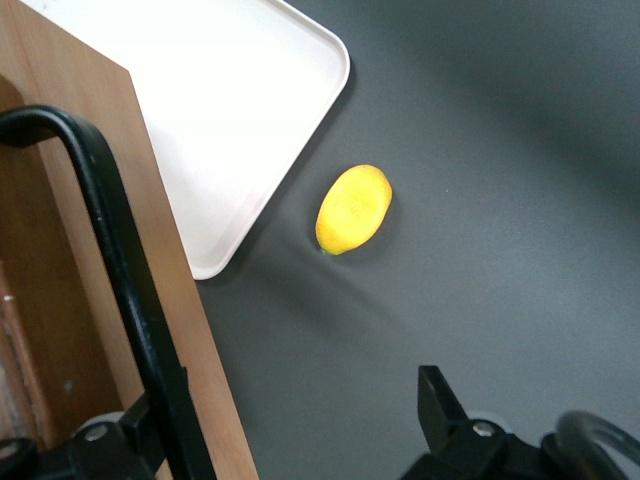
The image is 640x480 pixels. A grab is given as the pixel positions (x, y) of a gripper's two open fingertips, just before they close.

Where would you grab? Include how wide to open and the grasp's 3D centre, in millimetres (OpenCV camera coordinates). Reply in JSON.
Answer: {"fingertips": [[319, 191], [388, 231]], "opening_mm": 74, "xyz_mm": [27, -27, 359]}

